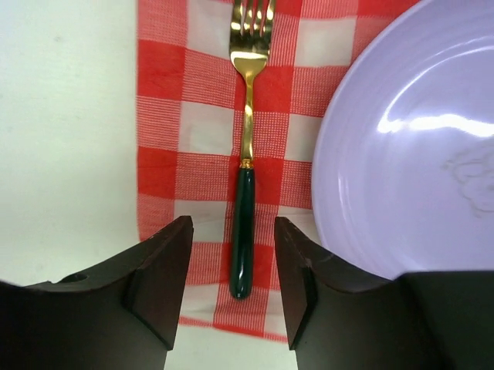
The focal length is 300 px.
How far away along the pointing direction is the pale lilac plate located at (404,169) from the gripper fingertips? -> It's 3.5 cm.
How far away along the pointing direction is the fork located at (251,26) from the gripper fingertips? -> It's 8.7 cm.
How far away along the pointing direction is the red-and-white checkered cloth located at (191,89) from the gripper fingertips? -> It's 6.1 cm.
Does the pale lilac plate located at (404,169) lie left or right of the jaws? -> Looks like right.
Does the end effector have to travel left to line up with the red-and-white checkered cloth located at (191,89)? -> yes
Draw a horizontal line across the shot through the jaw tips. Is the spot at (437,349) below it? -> Yes.
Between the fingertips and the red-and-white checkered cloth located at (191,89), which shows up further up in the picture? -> The red-and-white checkered cloth located at (191,89) is further up in the picture.
